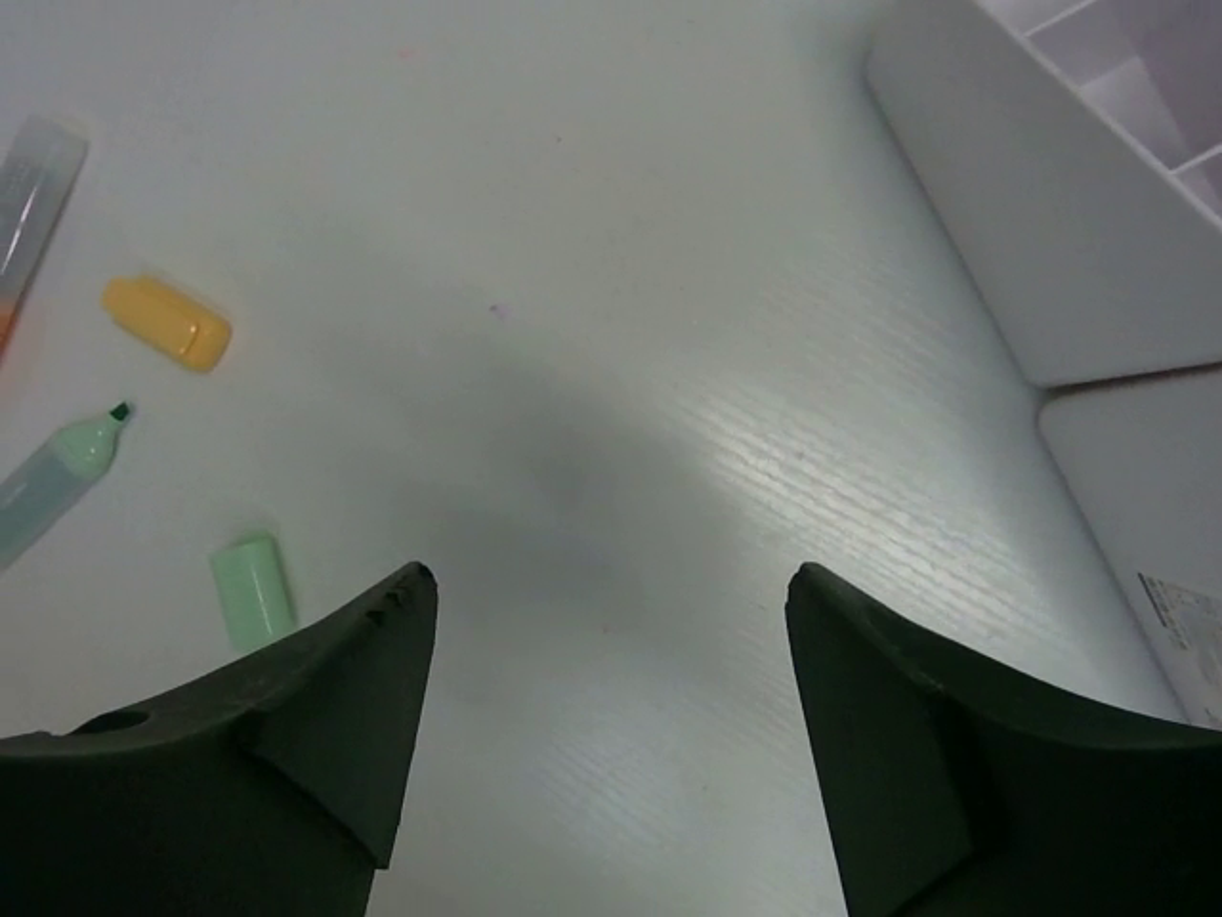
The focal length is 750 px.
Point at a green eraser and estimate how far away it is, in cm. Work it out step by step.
Location: (252, 591)
Edges: (219, 601), (286, 584)
Span in pixels = sqrt((286 - 219)**2 + (601 - 584)**2) = 69 px
True span ~ 2.5 cm
Distance from the camera = focal length * true span / span in pixels = 750 * 2.5 / 69 = 27.2 cm
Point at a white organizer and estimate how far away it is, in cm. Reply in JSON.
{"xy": [1058, 123], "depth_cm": 18.8}
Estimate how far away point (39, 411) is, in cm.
30.6
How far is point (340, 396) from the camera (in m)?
0.297
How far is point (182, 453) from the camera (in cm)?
30.2
